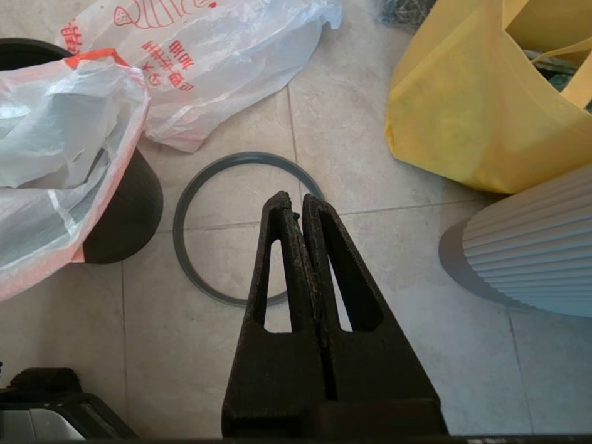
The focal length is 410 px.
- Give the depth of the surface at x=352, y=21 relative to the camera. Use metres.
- Estimated at 0.753 metres.
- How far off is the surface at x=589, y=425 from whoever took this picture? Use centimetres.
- That's 62.2 centimetres.
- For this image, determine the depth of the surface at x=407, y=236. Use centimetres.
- Maybe 67.3 centimetres.
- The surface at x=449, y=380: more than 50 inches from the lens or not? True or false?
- false
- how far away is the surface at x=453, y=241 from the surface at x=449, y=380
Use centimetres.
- That's roughly 21.3 centimetres.
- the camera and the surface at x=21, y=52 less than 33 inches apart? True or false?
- true
